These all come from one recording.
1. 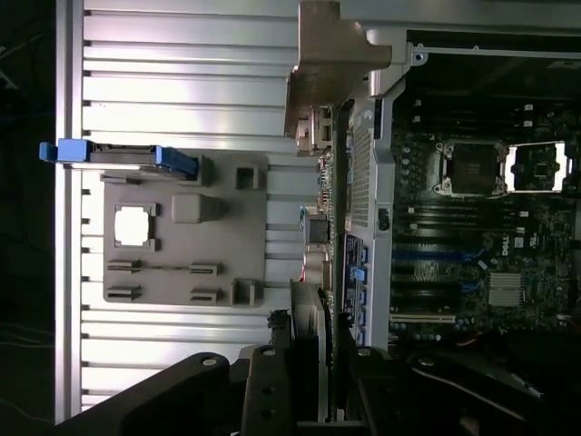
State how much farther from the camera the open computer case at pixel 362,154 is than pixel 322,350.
roughly 26.4 cm
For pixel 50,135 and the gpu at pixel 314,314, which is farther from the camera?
pixel 50,135
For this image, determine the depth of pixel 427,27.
roughly 47.0 cm
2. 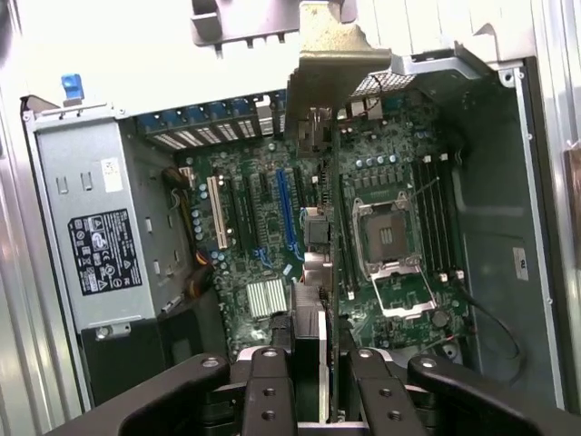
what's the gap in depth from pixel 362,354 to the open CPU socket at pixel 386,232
roughly 32.9 cm
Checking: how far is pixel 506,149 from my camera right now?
roughly 31.9 cm
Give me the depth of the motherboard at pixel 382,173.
roughly 43.6 cm
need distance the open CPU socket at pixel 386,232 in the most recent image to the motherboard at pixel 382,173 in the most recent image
roughly 7.2 cm
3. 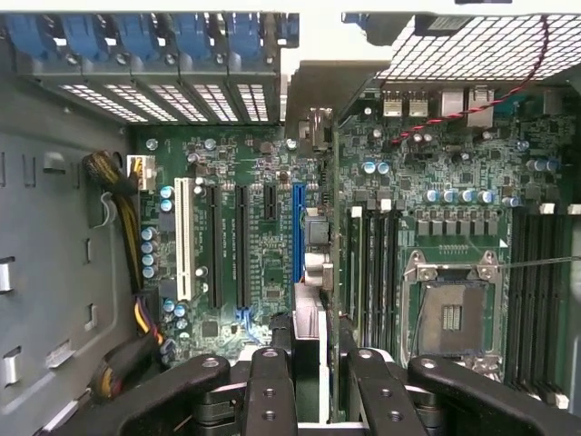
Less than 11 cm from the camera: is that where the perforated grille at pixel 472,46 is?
no
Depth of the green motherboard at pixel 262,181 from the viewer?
roughly 25.9 cm
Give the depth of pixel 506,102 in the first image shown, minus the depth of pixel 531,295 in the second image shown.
14.1 cm
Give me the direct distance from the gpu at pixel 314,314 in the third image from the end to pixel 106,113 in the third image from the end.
roughly 47.3 cm
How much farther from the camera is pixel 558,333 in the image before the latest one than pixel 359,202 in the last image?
4.2 cm
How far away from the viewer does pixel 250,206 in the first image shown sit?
roughly 48.1 cm
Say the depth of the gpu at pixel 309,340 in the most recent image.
roughly 11.8 cm
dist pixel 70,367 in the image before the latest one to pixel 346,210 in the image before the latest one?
roughly 41.1 cm
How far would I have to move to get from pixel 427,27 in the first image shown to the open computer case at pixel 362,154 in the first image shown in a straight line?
roughly 23.1 cm
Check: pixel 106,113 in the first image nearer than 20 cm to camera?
no
